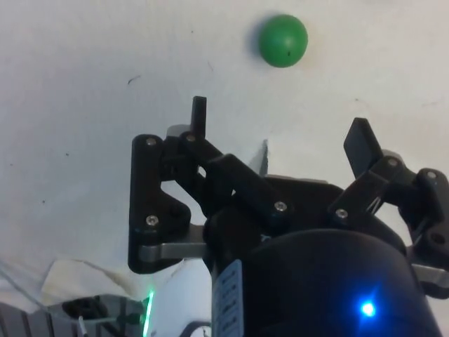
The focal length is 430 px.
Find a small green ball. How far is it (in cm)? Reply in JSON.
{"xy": [283, 38], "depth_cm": 35.6}
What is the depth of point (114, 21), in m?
0.391
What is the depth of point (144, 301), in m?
0.637
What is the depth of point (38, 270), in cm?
61.9
